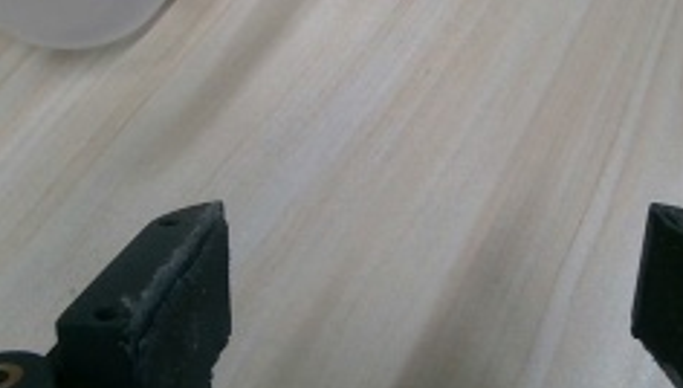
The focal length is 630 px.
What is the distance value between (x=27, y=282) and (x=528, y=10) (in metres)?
0.141

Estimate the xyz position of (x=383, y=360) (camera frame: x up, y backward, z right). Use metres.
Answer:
(-0.035, -0.132, 0.009)

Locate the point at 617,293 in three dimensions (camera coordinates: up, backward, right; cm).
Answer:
(-2.3, -14.0, 6.3)

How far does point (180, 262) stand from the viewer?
8.0 centimetres

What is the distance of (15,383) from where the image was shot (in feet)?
0.211

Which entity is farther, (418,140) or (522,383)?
(418,140)

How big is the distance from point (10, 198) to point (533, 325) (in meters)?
0.119

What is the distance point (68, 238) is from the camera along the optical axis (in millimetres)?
140

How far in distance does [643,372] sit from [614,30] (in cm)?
9.3

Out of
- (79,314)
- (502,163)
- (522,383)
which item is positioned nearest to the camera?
(79,314)

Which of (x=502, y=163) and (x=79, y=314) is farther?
(x=502, y=163)

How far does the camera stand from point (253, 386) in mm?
129

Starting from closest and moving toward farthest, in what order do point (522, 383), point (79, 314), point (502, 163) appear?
1. point (79, 314)
2. point (522, 383)
3. point (502, 163)

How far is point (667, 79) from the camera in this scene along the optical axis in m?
0.165

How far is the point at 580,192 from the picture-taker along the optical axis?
0.150m

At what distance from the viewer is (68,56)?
0.159m

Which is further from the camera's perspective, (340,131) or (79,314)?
(340,131)

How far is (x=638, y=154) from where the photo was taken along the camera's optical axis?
0.508ft

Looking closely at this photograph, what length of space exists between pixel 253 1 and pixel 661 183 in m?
0.115

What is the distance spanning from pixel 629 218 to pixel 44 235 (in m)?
0.134

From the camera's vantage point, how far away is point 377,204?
146 millimetres

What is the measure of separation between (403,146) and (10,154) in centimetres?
9.1

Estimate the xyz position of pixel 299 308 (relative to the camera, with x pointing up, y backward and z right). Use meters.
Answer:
(-0.025, -0.136, -0.009)
